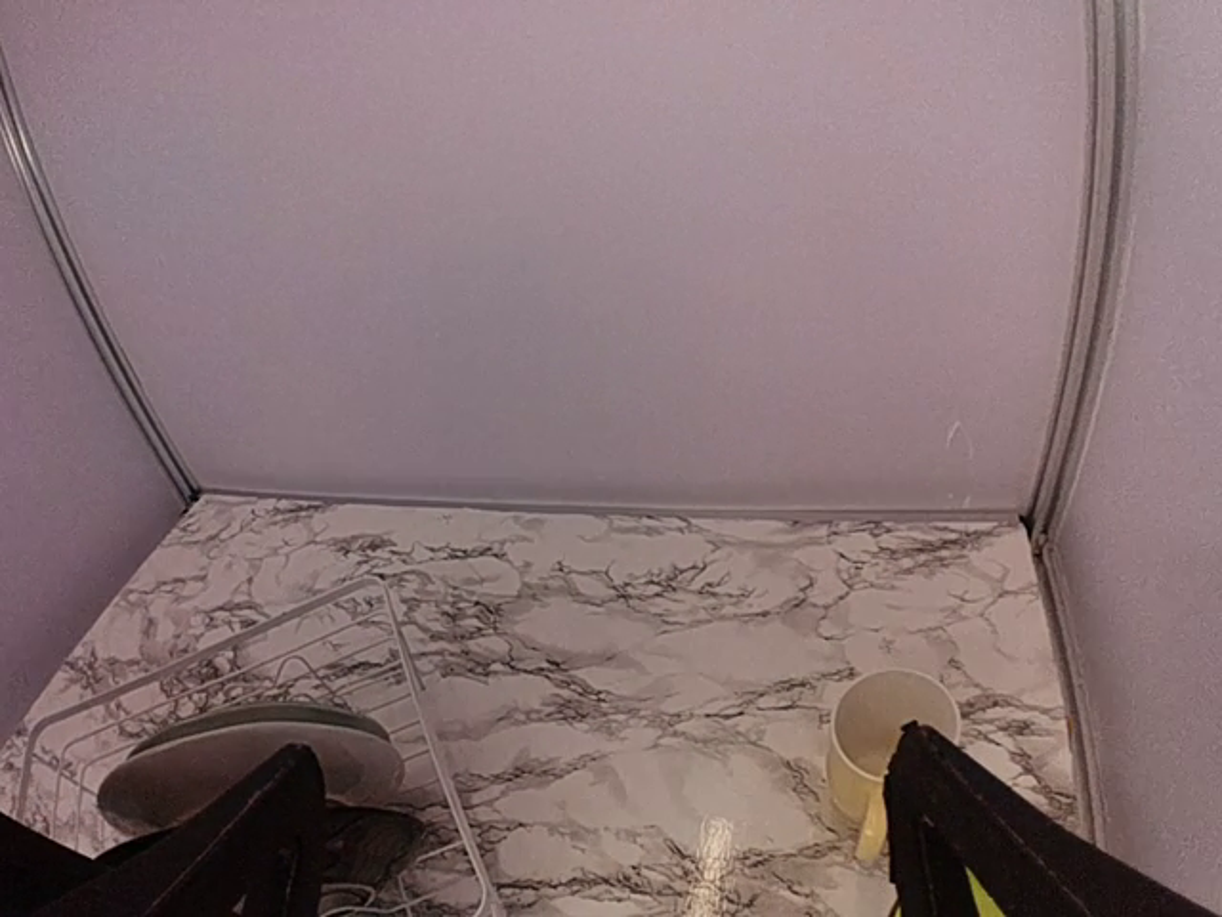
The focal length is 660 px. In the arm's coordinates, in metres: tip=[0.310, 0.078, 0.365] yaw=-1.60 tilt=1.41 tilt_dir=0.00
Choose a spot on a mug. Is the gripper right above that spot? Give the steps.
Mug: pixel (888, 698)
Where the gripper would land: below the image
Gap right in the image ≈ 0.138 m
Gap up in the image ≈ 0.166 m
Image right, in the arm's axes = (cos(yaw), sin(yaw)) = (cos(-1.60), sin(-1.60)) = (-0.029, -1.000)
Image up, in the arm's axes = (-sin(yaw), cos(yaw)) = (1.000, -0.029)
Move = gap right × image right + gap up × image up = 0.138 × (-0.029, -1.000) + 0.166 × (1.000, -0.029) = (0.162, -0.143) m
Target = tip + move = (0.310, 0.078) + (0.162, -0.143) = (0.472, -0.065) m
Length of the move = √(0.162² + (-0.143)²) = 0.216 m
Lined up (within 0.02 m)? 0.216 ≥ 0.02, so no
